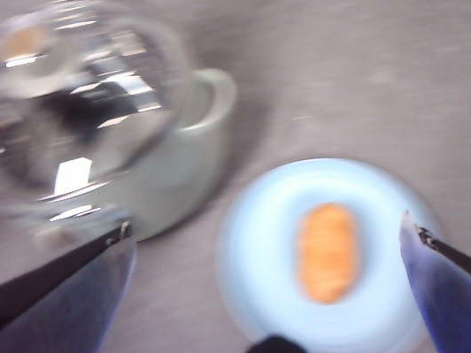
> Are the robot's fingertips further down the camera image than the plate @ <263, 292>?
No.
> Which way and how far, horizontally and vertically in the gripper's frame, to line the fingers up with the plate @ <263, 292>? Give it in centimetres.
The sideways and vertical offset from the gripper's axis to the plate @ <263, 292> is 0.6 centimetres to the left and 18.8 centimetres down.
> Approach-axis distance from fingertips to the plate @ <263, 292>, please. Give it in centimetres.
The forward offset of the plate @ <263, 292> from the gripper's fingertips along the tool axis is 19.5 centimetres.
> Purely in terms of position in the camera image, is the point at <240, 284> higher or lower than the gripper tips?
In the camera image, the point at <240, 284> appears lower than the gripper tips.
